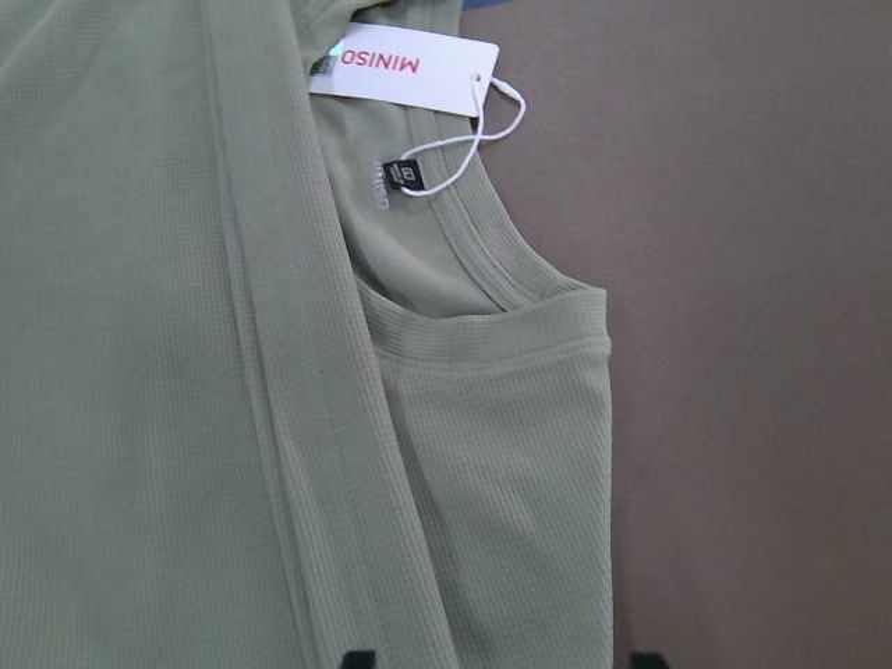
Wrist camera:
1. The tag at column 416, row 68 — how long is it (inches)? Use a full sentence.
The longest measurement of the tag at column 416, row 68 is around 2.9 in.
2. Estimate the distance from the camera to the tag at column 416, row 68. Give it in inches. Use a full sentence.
As far as I can tell, the tag at column 416, row 68 is 11.3 in from the camera.
